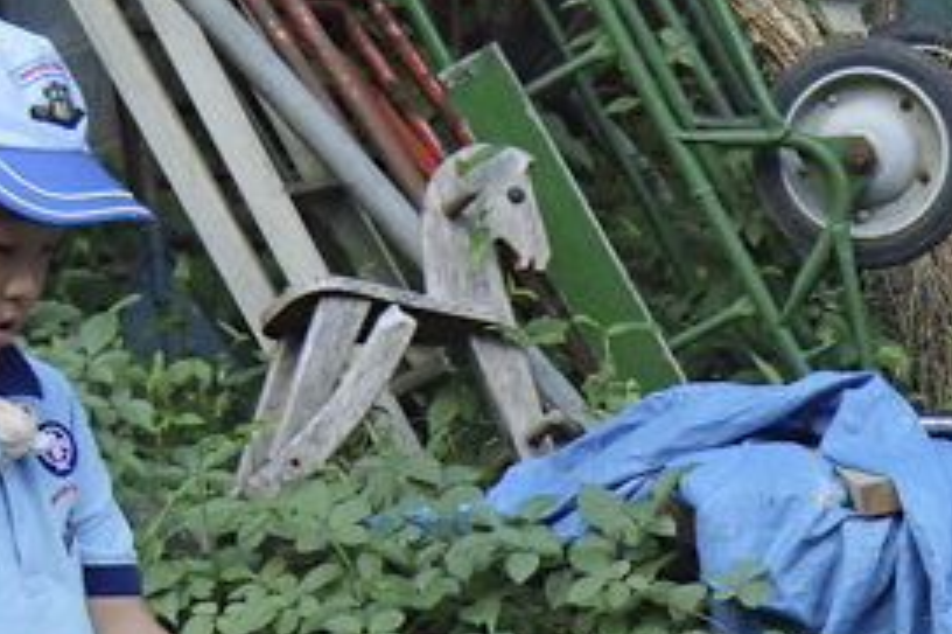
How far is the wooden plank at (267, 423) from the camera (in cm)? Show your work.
Opposite edges: (294, 338), (248, 489)
Actual size ≈ 34.5 cm
Size in the image = sqrt((294 - 248)^2 + (489 - 338)^2) = 158 px
Focal length ≈ 2450 px
Depth = focal length * actual size / size in the image = 2450 * 34.5 / 158 = 535.0 cm
